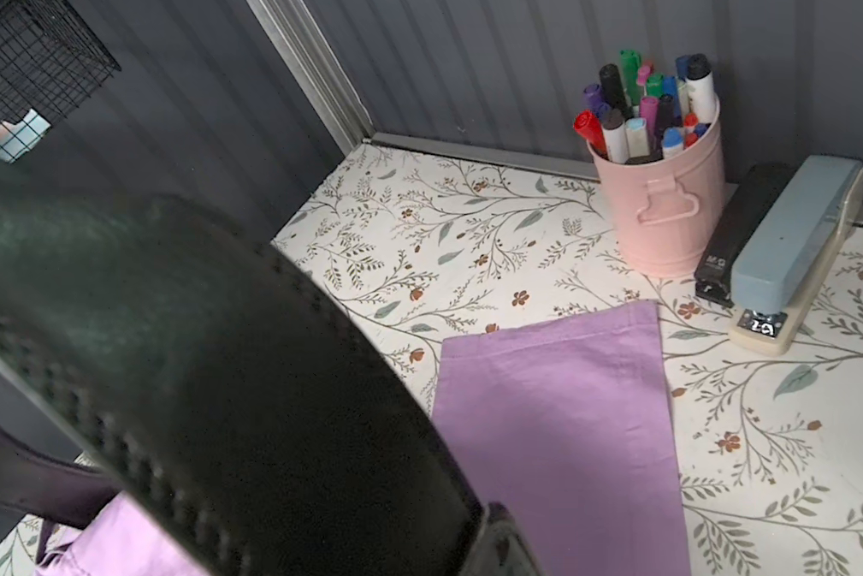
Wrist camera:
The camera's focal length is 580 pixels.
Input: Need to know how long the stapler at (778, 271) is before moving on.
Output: 14.3 cm.
